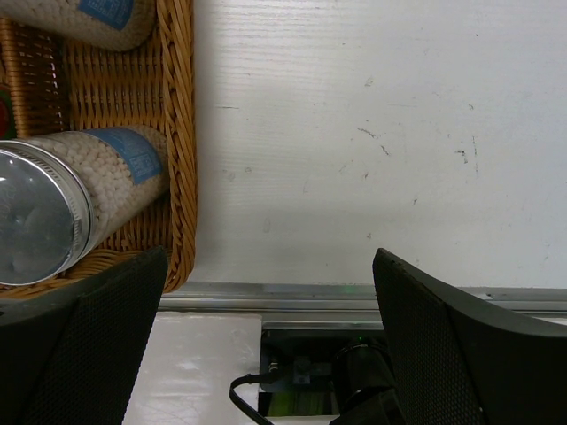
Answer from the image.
The forward offset of the wicker tray near 67,84 from the gripper's fingertips along the gripper's axis is 156 millimeters.
Measured against the claw, the wicker tray near 67,84 lies left.
